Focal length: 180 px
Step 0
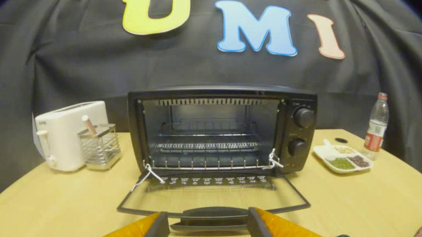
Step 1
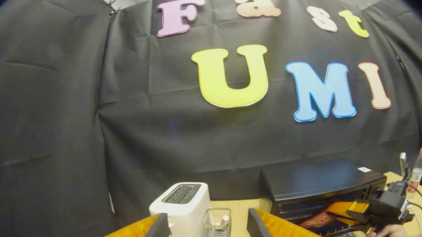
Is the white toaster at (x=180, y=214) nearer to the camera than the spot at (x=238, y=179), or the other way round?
white toaster at (x=180, y=214)
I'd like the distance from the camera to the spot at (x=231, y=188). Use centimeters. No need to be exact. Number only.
70
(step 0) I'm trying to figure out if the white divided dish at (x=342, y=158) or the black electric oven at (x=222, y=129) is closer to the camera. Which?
white divided dish
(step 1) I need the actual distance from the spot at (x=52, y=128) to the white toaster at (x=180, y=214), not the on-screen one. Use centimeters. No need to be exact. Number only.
55
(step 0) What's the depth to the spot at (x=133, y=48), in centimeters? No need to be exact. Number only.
60
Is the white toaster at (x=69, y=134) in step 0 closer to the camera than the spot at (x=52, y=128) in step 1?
Yes
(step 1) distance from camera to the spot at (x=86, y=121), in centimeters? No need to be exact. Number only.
60
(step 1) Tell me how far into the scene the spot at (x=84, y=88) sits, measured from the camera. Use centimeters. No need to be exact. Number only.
62
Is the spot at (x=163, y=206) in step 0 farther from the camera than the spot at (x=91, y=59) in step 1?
No
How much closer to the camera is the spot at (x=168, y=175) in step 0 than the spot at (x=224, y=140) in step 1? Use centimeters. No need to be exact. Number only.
38
